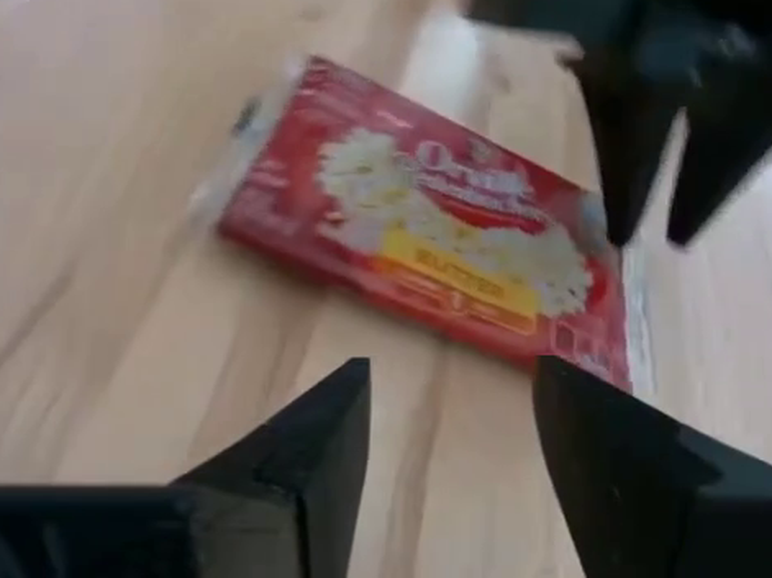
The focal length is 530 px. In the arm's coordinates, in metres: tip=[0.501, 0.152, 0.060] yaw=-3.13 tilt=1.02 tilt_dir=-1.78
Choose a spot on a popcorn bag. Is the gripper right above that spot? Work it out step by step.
Popcorn bag: pixel (381, 195)
Where the gripper would land: (364, 462)
Gap right in the image ~ -0.004 m
Gap up in the image ~ 0.089 m
Image right, in the arm's axes = (cos(yaw), sin(yaw)) = (cos(-3.13), sin(-3.13)) = (-1.000, -0.012)
Image up, in the arm's axes = (-sin(yaw), cos(yaw)) = (0.012, -1.000)
Move = gap right * image right + gap up * image up = -0.004 * (-1.000, -0.012) + 0.089 * (0.012, -1.000) = (0.005, -0.089) m
Goal = tip + move = (0.501, 0.152) + (0.005, -0.089) = (0.506, 0.063) m
Length of the move = sqrt(0.005**2 + (-0.089)**2) = 0.089 m
Lined up (within 0.02 m)? 0.089 >= 0.02, so no
